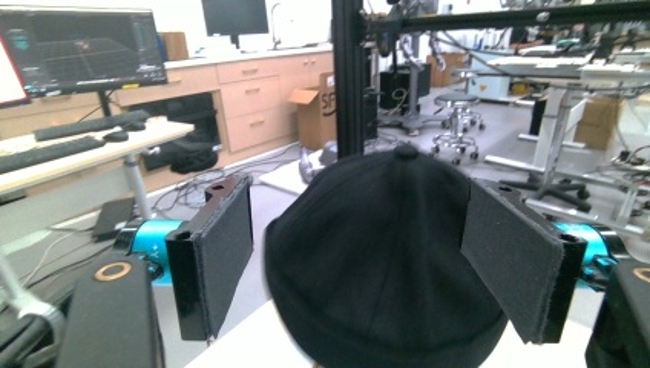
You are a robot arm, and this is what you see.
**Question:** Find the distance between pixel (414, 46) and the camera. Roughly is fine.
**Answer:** 337 centimetres

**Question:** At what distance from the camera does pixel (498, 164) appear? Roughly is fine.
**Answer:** 264 centimetres

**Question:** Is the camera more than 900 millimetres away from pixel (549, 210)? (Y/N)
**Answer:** Y

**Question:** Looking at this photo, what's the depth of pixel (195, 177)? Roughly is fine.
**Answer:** 257 centimetres

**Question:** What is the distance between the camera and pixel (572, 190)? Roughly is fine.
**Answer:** 213 centimetres

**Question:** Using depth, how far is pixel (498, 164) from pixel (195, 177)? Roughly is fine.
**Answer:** 239 centimetres

